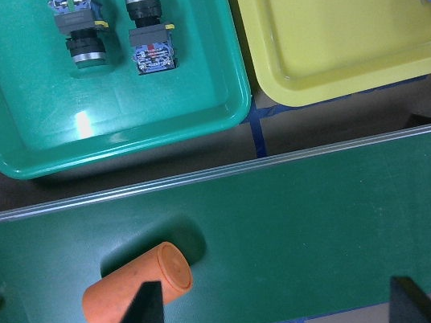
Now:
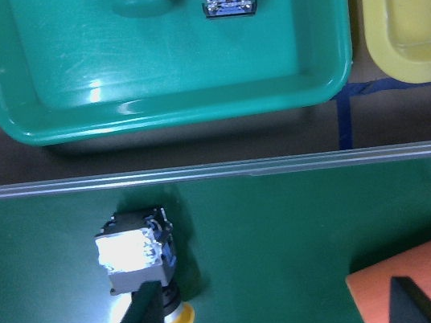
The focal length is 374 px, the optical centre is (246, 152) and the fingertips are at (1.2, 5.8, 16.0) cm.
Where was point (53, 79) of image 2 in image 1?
[33, 127]
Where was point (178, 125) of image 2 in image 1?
[131, 153]
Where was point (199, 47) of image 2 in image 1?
[141, 94]
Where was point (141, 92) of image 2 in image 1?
[102, 131]
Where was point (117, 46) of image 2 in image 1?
[80, 98]
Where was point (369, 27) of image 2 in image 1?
[257, 70]
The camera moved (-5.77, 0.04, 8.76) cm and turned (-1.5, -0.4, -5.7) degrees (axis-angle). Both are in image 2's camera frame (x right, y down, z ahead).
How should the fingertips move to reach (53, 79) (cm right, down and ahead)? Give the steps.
In image 1: (33, 127)
Lens distortion: small, but the parallax is too slight for a reliable depth
Depth by eye ≈ 27.5 cm
Right of the camera = (x - centre x) * depth / focal length = (53 - 246) * 27.5 / 374 = -14.2 cm
Down from the camera = (y - centre y) * depth / focal length = (79 - 152) * 27.5 / 374 = -5.4 cm
Offset = (right, down, depth) - fingertips = (-14.2, -5.4, 27.5) - (1.2, 5.8, 16.0) = (-15.4, -11.2, 11.5) cm
If I closed now, would that point be between the fingertips? no
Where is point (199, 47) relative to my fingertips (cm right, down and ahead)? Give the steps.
In image 1: (141, 94)
Lens distortion: small
Without the rotation = (141, 94) rotated by (1.5, 0.4, 5.7) degrees = (150, 74)
Parallax in x = 150 - 199 = -49 px
Pixels from centre = 150 - 246 = -96 px
Depth = (focal length * move right - pixels from centre * move ahead) / parallax = (374 * (-5.77) - (-96) * 8.76) / (-49) = (-2157.98 - (-840.96)) / (-49) = -1317.02 / (-49) = 26.9 cm
Right of the camera = (x - centre x) * depth / focal length = (199 - 246) * 26.9 / 374 = -3.4 cm
Down from the camera = (y - centre y) * depth / focal length = (47 - 152) * 26.9 / 374 = -7.6 cm
Offset = (right, down, depth) - fingertips = (-3.4, -7.6, 26.9) - (1.2, 5.8, 16.0) = (-4.6, -13.4, 10.9) cm
If I closed now, would that point be between the fingertips? no
